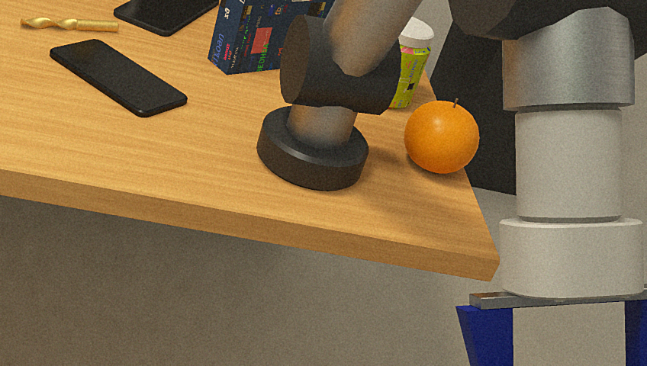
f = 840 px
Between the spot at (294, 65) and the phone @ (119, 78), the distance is twenty centimetres.
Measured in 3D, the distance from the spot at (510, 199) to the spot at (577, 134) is one hundred ninety-five centimetres.
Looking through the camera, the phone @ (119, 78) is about eighty-five centimetres away.
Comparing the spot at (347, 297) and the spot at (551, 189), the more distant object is the spot at (347, 297).
